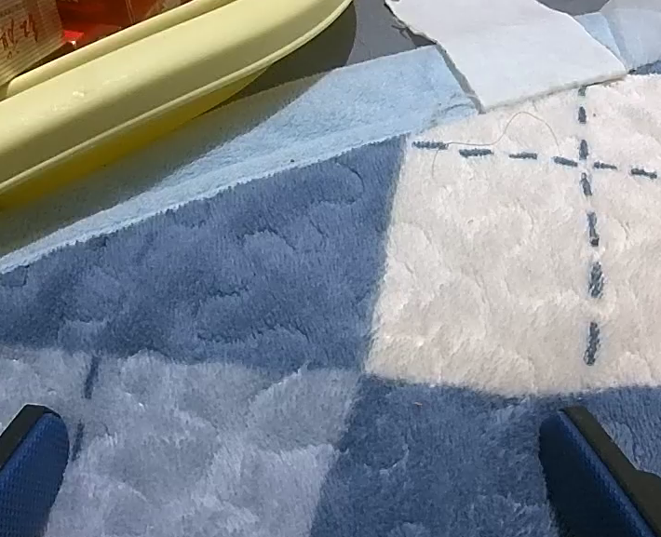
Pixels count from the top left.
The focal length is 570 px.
Q1. Find out if point <555, 188> is farther than 7 centimeters from the camera
True or false?
A1. True.

Q2. Find out if point <224, 173> is farther than 30 centimeters from the camera
True or false?
A2. False.

Q3. Find out if point <4, 518> is farther than 4 centimeters from the camera
True or false?
A3. True.

Q4. Find out if point <35, 414> is farther than 4 centimeters from the camera
True or false?
A4. True.

Q5. Find out if point <438, 117> is farther than 10 centimeters from the camera
True or false?
A5. True.

Q6. Find out if point <245, 405> is farther than 5 centimeters from the camera
True or false?
A6. True.

Q7. What's the z-distance of point <641, 419> from the camera?
A7. Somewhere near 11.9 centimeters.

